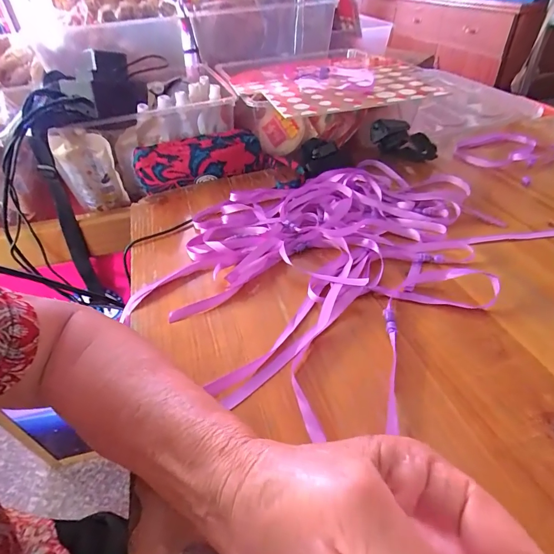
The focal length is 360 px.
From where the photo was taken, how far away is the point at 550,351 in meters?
0.279

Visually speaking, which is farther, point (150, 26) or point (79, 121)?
point (150, 26)

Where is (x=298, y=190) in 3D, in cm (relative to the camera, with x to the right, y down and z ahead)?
(2.7, -10.8, 44.8)

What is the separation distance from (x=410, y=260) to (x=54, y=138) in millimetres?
509

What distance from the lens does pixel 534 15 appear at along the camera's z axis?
5.459 ft

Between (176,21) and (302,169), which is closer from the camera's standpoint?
(302,169)

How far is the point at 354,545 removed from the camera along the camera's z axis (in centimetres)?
10.3

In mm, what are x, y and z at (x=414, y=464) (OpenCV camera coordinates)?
(51, 69, 132)

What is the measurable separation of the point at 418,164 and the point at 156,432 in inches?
20.24

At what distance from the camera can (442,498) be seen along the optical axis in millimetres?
126

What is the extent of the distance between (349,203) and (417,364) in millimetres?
221

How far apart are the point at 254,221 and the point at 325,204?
8.9 centimetres

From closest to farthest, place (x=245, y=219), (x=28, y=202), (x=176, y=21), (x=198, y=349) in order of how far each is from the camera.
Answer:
(x=198, y=349)
(x=245, y=219)
(x=28, y=202)
(x=176, y=21)

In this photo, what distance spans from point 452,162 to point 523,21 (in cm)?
176.1

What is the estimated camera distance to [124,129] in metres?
0.518

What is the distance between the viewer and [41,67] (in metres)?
0.691

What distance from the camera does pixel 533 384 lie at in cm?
25.9

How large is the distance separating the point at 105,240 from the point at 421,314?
476mm

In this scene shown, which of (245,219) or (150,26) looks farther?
(150,26)

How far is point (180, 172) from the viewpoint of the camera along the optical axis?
20.01 inches

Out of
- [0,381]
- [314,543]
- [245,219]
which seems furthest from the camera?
[245,219]

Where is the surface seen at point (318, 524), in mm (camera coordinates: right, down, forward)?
(13, 77, 111)

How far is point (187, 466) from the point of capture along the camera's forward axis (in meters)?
0.169
